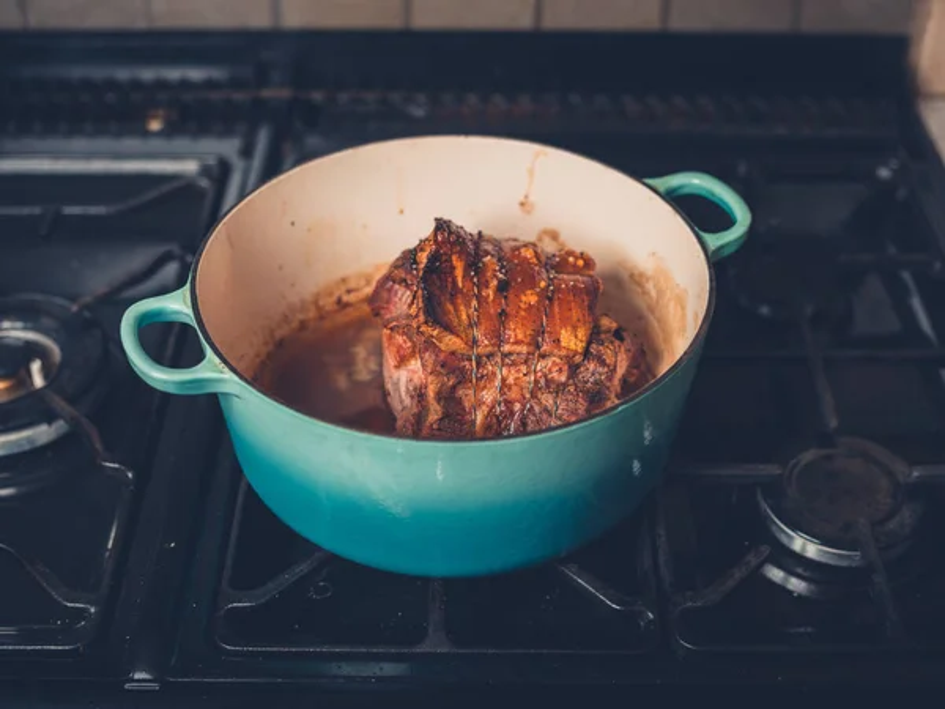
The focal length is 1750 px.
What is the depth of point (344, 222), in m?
0.998
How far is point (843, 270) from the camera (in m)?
1.025
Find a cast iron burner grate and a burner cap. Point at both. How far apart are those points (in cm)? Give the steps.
Cast iron burner grate: pixel (421, 607), depth ≈ 85.4 cm
Burner cap: pixel (841, 503), depth ≈ 88.9 cm
Difference in the image plane ≈ 21.8 cm
Depth difference = 88.9 - 85.4 = 3.5 cm
Straight-line distance = sqrt(difference in the image plane^2 + depth difference^2) = sqrt(21.8^2 + 3.5^2) = 22.1 cm
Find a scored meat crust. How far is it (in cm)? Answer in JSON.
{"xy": [496, 339], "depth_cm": 87.7}
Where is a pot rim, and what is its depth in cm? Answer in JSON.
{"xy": [455, 441], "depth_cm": 76.8}
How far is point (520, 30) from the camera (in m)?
1.148
